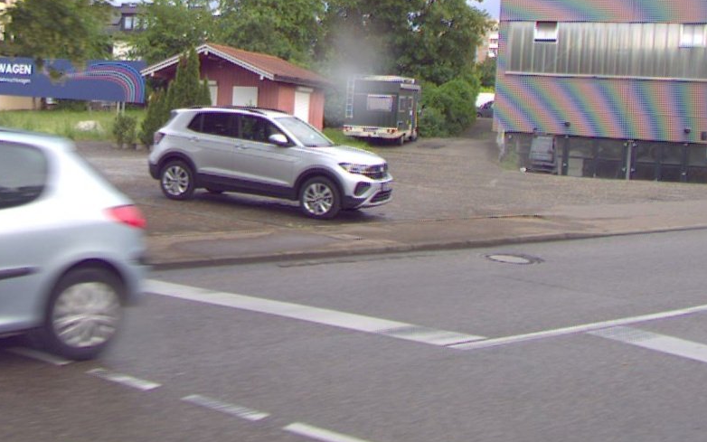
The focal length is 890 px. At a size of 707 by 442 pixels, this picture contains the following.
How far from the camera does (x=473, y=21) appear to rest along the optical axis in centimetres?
6355

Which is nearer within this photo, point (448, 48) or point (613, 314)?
point (613, 314)

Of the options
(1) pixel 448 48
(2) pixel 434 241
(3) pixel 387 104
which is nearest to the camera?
(2) pixel 434 241

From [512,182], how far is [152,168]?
54.9 feet

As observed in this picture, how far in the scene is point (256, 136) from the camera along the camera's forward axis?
14382mm

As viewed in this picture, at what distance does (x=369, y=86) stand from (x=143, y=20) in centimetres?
3589

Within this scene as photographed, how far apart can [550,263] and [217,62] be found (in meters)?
20.6

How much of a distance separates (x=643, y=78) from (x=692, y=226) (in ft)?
100

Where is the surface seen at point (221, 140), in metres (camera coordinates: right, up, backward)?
(-2.17, 1.25, -14.54)

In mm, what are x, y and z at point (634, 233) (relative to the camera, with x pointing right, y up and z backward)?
(3715, -119, -13400)

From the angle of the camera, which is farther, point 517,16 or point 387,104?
point 517,16

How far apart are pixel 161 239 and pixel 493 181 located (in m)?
16.6

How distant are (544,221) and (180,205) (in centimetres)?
869

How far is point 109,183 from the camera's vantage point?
5.63 metres

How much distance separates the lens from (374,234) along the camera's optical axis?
11.4 metres

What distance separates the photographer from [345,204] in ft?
50.1

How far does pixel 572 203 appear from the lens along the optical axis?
17.1 meters

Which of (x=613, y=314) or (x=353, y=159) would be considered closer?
(x=613, y=314)

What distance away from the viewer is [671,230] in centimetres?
1407

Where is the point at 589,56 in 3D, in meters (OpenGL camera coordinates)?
(10.59, 7.43, -44.03)

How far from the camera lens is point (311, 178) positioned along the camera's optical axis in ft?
46.4

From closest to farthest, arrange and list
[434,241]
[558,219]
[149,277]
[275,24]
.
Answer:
[149,277]
[434,241]
[558,219]
[275,24]

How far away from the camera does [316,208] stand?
1416 centimetres
